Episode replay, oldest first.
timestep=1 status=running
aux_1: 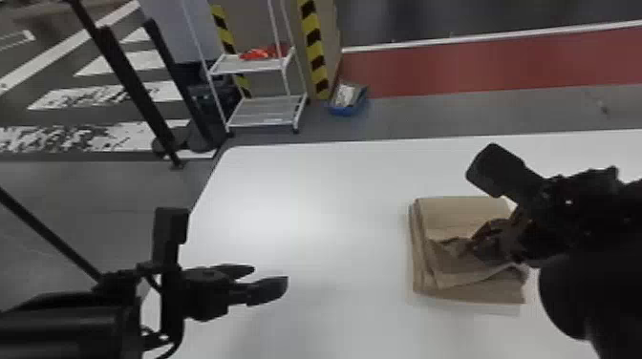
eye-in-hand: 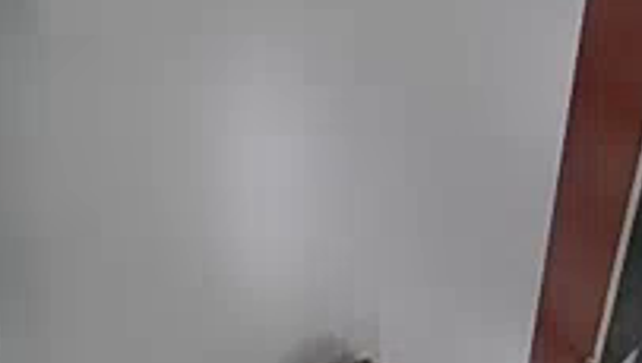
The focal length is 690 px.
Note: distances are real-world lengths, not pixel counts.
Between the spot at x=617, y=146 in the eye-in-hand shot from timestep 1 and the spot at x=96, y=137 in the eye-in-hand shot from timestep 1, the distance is 112.2 in.
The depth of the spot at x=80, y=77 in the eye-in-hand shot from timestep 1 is 10.2 in.
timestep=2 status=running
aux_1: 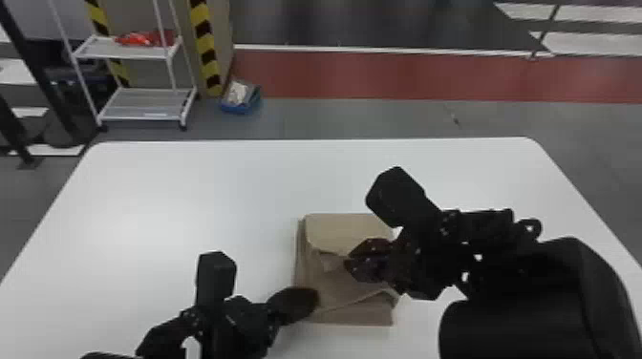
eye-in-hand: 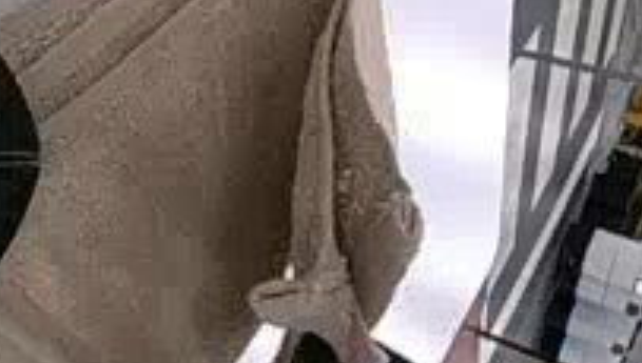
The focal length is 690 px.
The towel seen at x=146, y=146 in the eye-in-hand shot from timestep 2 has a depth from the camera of 8.7 in.
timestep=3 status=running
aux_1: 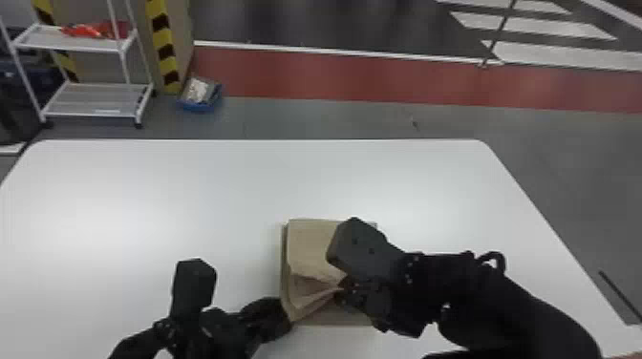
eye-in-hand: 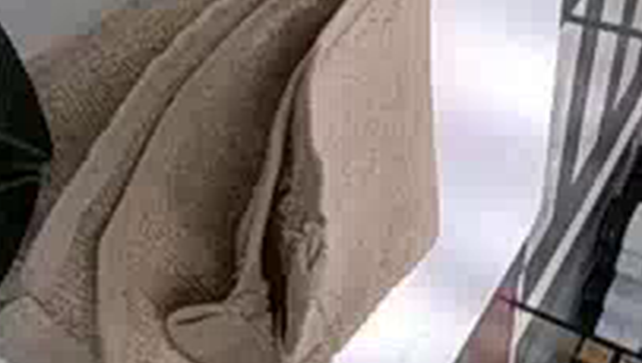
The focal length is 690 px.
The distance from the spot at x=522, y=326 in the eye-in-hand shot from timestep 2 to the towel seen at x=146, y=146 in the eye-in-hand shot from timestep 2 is 291.7 in.
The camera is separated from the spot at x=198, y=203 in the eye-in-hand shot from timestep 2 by 9.4 in.
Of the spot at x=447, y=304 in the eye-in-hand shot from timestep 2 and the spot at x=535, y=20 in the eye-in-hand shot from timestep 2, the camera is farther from the spot at x=535, y=20 in the eye-in-hand shot from timestep 2.
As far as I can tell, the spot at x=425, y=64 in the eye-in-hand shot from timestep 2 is 19.0 in from the camera.
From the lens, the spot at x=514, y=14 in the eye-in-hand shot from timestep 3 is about 20.9 in away.
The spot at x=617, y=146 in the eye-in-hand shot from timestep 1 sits 111.2 in from the camera.
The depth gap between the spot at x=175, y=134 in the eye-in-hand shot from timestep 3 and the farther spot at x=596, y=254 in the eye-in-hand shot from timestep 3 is 311.9 in.
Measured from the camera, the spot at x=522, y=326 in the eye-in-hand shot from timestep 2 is 282.4 in away.
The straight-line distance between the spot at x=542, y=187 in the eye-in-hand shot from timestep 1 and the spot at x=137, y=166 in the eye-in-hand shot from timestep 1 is 15.0 in.
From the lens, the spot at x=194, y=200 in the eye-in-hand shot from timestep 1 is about 12.7 in away.
